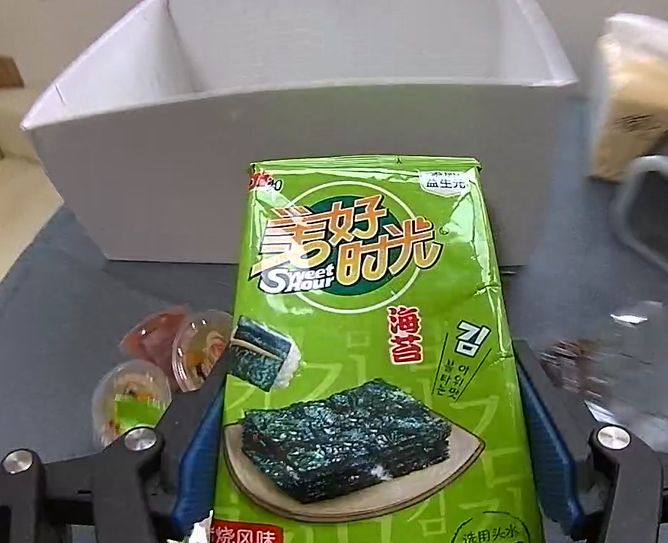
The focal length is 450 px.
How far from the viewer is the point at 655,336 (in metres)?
0.200

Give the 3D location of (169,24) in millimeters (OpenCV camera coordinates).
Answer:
(-154, -217, 341)

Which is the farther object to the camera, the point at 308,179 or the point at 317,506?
the point at 308,179

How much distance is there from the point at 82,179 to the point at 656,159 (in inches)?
12.72

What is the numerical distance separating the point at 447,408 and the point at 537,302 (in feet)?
0.538

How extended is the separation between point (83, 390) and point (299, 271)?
0.683 feet

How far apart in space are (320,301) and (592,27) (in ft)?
1.352

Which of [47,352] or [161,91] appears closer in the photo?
[47,352]

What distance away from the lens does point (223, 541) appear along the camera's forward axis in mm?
79

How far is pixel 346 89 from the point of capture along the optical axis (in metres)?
0.168

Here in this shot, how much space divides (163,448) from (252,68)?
36.8 centimetres

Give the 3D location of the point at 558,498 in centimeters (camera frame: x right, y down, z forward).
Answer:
(4.0, 4.3, 6.8)

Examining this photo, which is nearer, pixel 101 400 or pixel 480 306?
pixel 480 306

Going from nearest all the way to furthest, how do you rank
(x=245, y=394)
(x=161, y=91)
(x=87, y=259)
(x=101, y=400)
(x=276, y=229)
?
(x=245, y=394)
(x=276, y=229)
(x=101, y=400)
(x=87, y=259)
(x=161, y=91)

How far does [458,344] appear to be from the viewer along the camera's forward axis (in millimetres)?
98

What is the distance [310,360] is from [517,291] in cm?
17.4

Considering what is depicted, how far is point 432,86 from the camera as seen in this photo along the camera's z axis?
162 millimetres

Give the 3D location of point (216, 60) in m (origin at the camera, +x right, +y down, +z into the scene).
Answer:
(-0.112, -0.191, 0.372)

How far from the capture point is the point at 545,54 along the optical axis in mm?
165

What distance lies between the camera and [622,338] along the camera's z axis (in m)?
0.205

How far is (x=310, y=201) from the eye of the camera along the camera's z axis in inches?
4.90

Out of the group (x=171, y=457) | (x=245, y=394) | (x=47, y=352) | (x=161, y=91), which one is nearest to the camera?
(x=171, y=457)

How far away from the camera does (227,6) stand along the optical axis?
0.327 metres
